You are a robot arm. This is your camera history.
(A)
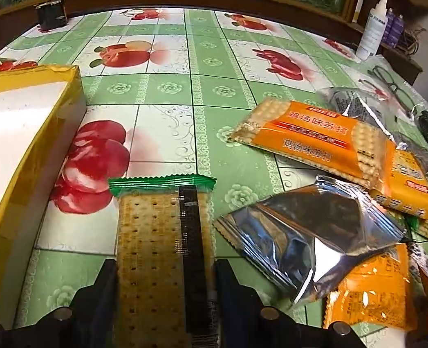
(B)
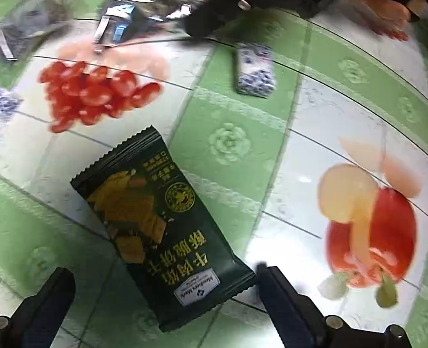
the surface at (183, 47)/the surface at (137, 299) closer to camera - the surface at (137, 299)
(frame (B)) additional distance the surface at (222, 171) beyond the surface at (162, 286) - 0.03 m
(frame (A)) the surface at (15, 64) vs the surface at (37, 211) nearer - the surface at (37, 211)
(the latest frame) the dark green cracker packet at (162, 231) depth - 0.11 m
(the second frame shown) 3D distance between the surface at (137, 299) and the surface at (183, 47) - 0.16 m
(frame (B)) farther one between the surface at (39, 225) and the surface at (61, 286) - the surface at (39, 225)
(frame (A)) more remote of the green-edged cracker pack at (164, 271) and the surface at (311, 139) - the surface at (311, 139)
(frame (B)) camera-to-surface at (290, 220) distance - 0.13 m
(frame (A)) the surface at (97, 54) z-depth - 0.27 m
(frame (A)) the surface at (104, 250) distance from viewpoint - 0.12 m
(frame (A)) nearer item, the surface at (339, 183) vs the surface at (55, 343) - the surface at (55, 343)
